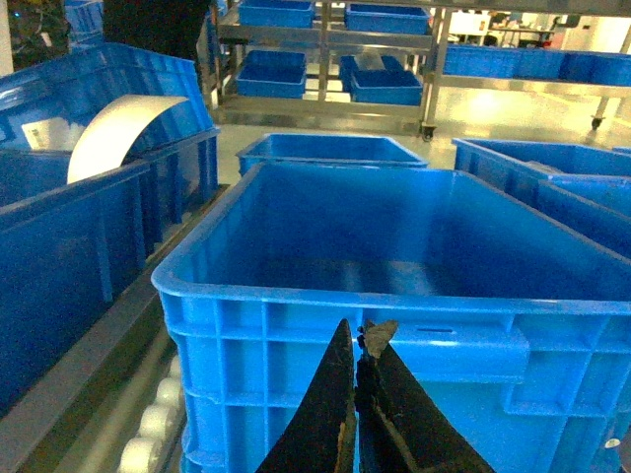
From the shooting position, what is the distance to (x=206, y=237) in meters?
0.30

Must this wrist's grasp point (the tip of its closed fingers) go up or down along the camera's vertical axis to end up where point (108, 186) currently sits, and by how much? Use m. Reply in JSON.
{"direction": "up", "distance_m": 0.093}

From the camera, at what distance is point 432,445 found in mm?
66

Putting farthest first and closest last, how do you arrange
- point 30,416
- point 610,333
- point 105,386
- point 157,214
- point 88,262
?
1. point 157,214
2. point 88,262
3. point 105,386
4. point 30,416
5. point 610,333

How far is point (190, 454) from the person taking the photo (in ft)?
0.86

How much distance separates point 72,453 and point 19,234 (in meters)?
0.18

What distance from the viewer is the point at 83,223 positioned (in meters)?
0.43

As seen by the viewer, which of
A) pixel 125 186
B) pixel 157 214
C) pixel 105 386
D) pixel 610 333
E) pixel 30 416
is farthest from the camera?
pixel 157 214

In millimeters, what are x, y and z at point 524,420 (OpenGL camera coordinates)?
(128, -112, -253)

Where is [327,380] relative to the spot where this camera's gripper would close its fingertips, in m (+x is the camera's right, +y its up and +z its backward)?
(-0.008, -0.003, 0.025)

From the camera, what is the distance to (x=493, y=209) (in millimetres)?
481

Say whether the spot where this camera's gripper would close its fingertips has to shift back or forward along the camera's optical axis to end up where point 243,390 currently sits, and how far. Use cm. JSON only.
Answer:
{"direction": "forward", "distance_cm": 14.3}

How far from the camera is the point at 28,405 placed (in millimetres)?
322

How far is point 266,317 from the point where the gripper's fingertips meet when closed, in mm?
123

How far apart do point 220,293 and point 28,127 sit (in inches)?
23.46

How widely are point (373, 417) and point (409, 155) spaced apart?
0.72 meters

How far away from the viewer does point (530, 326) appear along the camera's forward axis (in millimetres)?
223

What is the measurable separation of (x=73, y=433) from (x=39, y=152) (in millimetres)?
443

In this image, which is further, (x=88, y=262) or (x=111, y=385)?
(x=88, y=262)

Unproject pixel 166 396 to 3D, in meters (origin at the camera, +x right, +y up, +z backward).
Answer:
(-0.148, -0.141, -0.370)

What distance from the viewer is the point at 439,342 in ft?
0.69

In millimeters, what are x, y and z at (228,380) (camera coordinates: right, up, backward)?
(-58, -81, -240)

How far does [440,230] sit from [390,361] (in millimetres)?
573

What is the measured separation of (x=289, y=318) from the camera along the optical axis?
22.1cm

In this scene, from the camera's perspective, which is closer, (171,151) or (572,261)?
(572,261)

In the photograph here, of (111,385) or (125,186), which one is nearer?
(111,385)

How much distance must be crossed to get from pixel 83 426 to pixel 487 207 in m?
0.48
